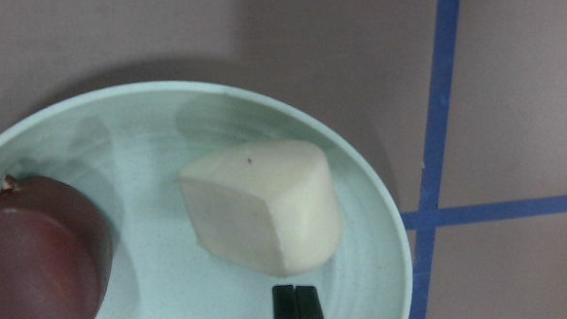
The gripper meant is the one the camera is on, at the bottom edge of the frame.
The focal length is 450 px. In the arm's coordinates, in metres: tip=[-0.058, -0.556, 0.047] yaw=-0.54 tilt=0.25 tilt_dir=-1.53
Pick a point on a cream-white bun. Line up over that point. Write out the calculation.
Cream-white bun: pixel (260, 209)
Where the gripper would land: (270, 245)
Offset right in the image ≈ -0.010 m
Offset up in the image ≈ 0.037 m
Image right, in the arm's axes = (cos(yaw), sin(yaw)) = (cos(-0.54), sin(-0.54)) = (0.858, -0.514)
Image up, in the arm's axes = (-sin(yaw), cos(yaw)) = (0.514, 0.858)
Move = offset right · image right + offset up · image up = -0.010 · (0.858, -0.514) + 0.037 · (0.514, 0.858) = (0.010, 0.037) m
Target = tip + move = (-0.058, -0.556) + (0.010, 0.037) = (-0.048, -0.519) m
Length of the move = √(0.010² + 0.037²) = 0.038 m
Already lined up (within 0.02 m)? 0.038 ≥ 0.02, so no
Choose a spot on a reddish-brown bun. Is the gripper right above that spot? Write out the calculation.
Reddish-brown bun: pixel (37, 278)
Where the gripper would land: (270, 245)
Offset right in the image ≈ -0.087 m
Offset up in the image ≈ 0.018 m (measured parallel to the ground, though from here the point appears below the landing spot)
Image right, in the arm's axes = (cos(yaw), sin(yaw)) = (cos(-0.54), sin(-0.54)) = (0.858, -0.514)
Image up, in the arm's axes = (-sin(yaw), cos(yaw)) = (0.514, 0.858)
Move = offset right · image right + offset up · image up = -0.087 · (0.858, -0.514) + 0.018 · (0.514, 0.858) = (-0.065, 0.060) m
Target = tip + move = (-0.058, -0.556) + (-0.065, 0.060) = (-0.123, -0.496) m
Length of the move = √((-0.065)² + 0.060²) = 0.088 m
Lined up (within 0.02 m)? 0.088 ≥ 0.02, so no
